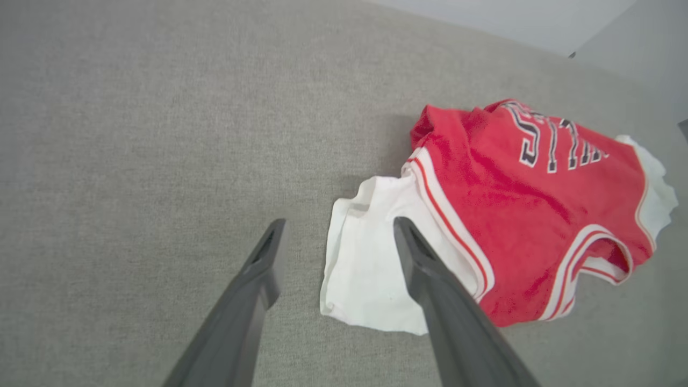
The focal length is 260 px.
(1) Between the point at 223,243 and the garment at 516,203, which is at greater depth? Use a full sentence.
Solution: Of the pair the point at 223,243 and the garment at 516,203, the one farther out is the garment at 516,203.
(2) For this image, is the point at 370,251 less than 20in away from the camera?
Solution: Yes
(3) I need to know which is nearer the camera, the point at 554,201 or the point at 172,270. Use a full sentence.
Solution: In the comparison between the point at 554,201 and the point at 172,270, the closer to the camera is the point at 172,270.
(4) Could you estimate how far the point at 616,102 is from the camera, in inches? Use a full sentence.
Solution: The camera sees the point at 616,102 at a depth of 14.3in.
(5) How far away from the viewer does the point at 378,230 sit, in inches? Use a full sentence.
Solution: The camera sees the point at 378,230 at a depth of 8.1in.
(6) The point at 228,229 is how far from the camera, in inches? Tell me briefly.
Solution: Measured from the camera, the point at 228,229 is 7.6in away.
